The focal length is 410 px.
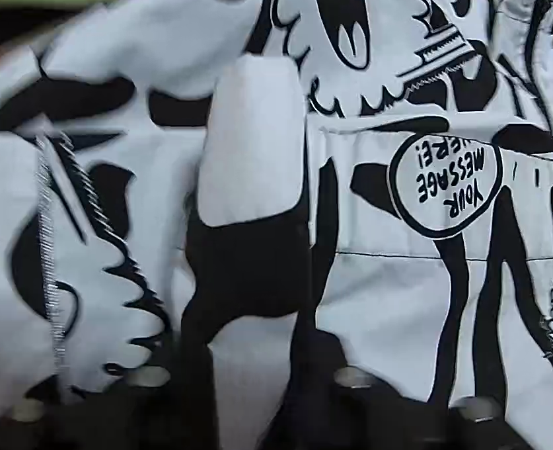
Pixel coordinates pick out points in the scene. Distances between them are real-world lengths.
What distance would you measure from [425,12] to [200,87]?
127 millimetres

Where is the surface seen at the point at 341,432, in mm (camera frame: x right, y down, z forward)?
(13, 39, 70)

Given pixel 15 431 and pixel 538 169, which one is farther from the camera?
pixel 538 169

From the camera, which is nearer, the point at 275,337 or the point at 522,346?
the point at 275,337

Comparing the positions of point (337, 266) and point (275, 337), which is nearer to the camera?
point (275, 337)

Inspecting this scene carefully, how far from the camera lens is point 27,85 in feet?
0.37

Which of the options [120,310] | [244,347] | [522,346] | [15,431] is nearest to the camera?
[15,431]

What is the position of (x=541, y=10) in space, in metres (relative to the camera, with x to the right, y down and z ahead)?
(0.187, -0.141, 0.207)

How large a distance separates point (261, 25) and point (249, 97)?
5.9 cm

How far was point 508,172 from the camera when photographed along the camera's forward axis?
14.5 centimetres

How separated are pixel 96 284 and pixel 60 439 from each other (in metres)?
0.05

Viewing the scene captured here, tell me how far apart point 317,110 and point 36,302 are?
0.399ft

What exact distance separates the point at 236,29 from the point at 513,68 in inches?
7.40

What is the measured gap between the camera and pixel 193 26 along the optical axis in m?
0.13

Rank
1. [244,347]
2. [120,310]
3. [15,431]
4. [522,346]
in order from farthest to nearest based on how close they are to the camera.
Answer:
[522,346] > [120,310] > [244,347] > [15,431]

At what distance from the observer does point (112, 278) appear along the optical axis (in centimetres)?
11.1

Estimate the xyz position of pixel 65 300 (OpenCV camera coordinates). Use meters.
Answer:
(-0.060, 0.022, 0.104)

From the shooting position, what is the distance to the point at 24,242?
0.10m

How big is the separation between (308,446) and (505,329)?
0.11m

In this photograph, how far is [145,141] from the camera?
0.406 feet

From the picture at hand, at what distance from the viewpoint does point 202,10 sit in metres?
0.13

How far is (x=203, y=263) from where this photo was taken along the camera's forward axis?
0.10 metres

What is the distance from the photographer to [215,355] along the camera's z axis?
87mm
